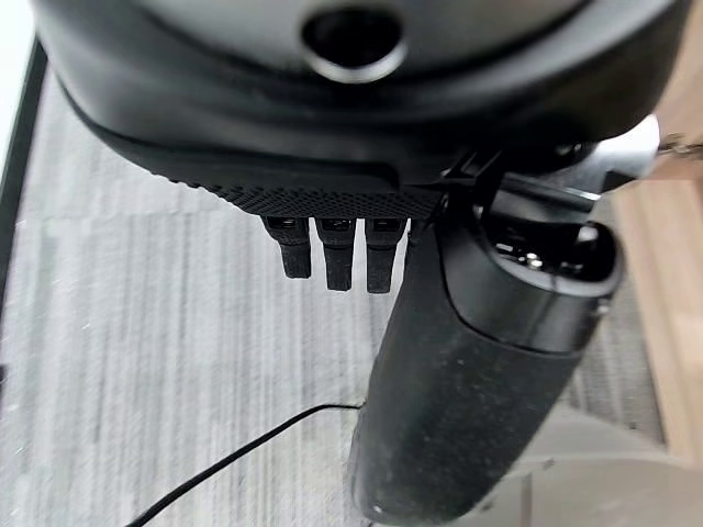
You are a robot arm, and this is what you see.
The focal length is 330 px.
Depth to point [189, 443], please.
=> 56.8 centimeters
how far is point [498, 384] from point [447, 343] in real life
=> 1.2 centimeters
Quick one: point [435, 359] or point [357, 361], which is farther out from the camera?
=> point [357, 361]
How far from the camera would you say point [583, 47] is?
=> 4.6 centimeters
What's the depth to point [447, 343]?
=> 6.3 centimeters
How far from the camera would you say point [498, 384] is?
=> 6.3 centimeters
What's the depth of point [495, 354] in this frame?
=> 6.0 centimeters
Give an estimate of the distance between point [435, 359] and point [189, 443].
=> 64.9 centimeters
